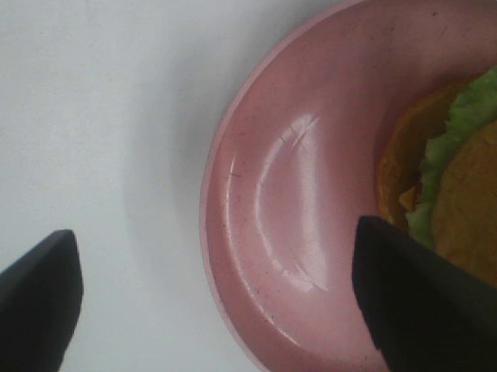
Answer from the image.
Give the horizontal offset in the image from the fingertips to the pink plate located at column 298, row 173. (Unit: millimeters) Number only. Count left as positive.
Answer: -48
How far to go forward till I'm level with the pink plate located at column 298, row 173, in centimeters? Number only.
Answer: 11
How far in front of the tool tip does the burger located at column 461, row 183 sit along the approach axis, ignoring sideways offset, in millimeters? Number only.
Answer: 49
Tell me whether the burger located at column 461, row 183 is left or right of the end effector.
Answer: right
